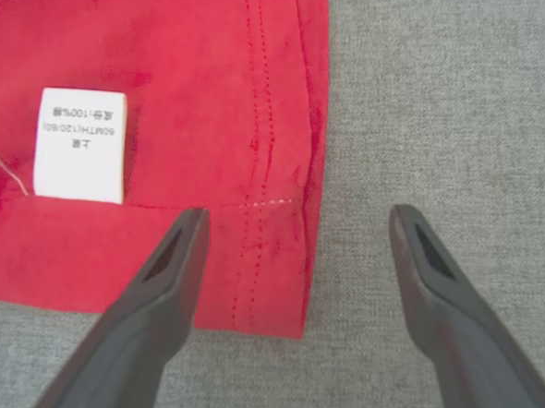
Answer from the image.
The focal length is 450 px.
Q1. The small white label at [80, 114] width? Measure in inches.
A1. ~1.0 inches

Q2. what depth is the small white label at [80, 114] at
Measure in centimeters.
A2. ~13.1 centimeters

